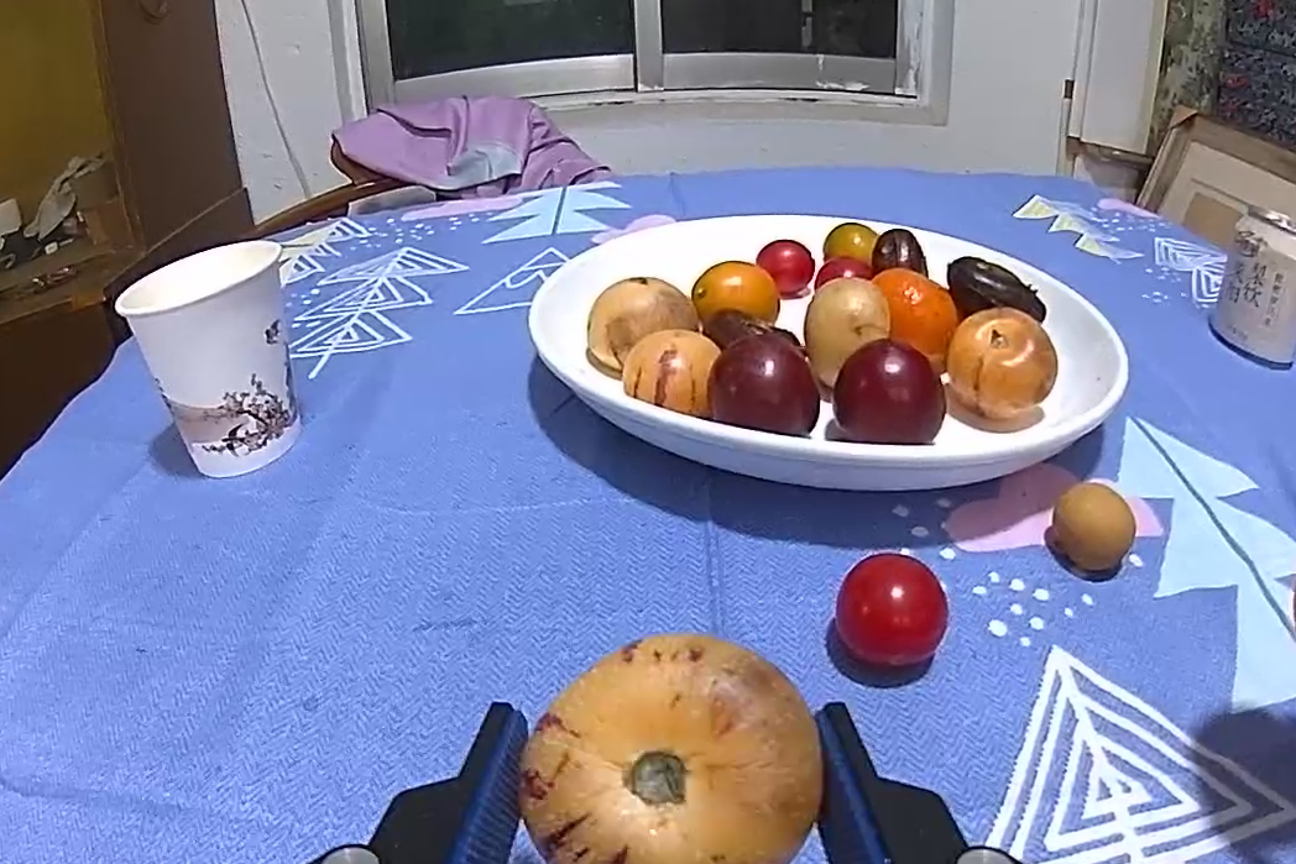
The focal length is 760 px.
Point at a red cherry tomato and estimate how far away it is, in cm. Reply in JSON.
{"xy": [891, 609], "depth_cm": 18.5}
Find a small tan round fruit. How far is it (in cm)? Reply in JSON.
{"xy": [1092, 527], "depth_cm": 21.3}
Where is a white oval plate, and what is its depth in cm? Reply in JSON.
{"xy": [1074, 428], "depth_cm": 22.1}
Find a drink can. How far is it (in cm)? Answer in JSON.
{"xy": [1265, 286], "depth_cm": 33.1}
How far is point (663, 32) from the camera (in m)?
1.247
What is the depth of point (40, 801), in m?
0.153
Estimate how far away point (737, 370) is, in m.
0.240
